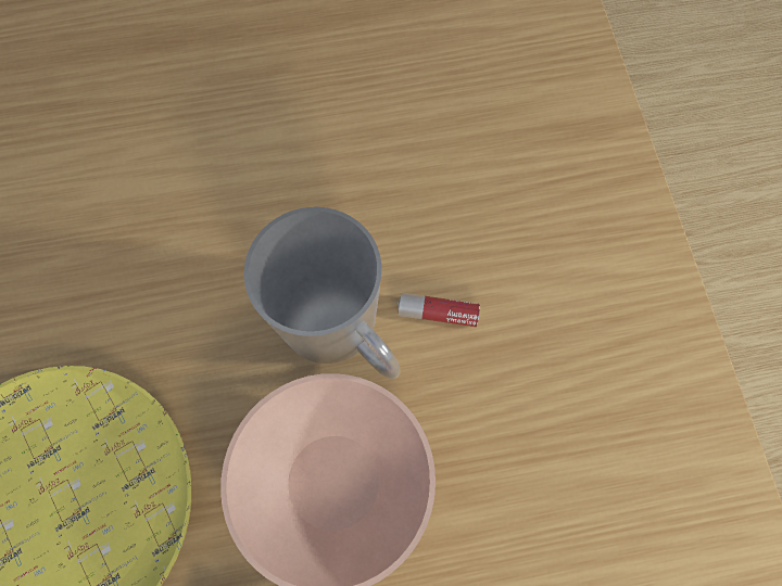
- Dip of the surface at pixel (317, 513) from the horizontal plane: 0°
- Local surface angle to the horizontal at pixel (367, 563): 54°
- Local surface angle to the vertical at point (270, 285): 3°
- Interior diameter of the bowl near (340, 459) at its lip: 15 cm
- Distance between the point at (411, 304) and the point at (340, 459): 14 cm
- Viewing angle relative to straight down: 18°
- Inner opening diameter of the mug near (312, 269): 9 cm
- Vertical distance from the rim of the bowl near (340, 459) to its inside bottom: 5 cm
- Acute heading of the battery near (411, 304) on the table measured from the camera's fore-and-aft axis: 82°
